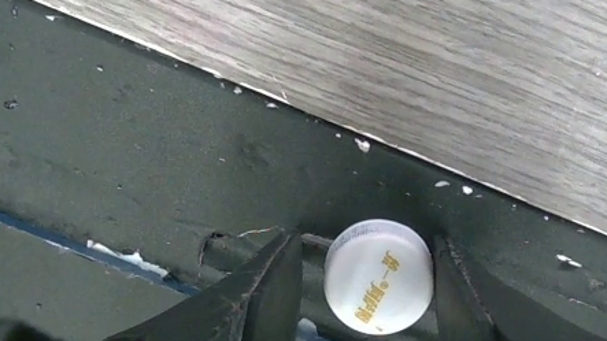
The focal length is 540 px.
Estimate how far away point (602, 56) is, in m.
0.138
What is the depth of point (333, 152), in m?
0.146
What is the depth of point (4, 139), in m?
0.148
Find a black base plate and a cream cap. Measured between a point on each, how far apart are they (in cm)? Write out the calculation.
Black base plate: at (102, 119), depth ≈ 14.6 cm
Cream cap: at (378, 277), depth ≈ 13.5 cm
Offset across the image ≈ 8.6 cm
Depth offset = 14.6 − 13.5 = 1.1 cm
Total distance = √(offset across the image² + depth offset²) = √(8.6² + 1.1²) = 8.7 cm
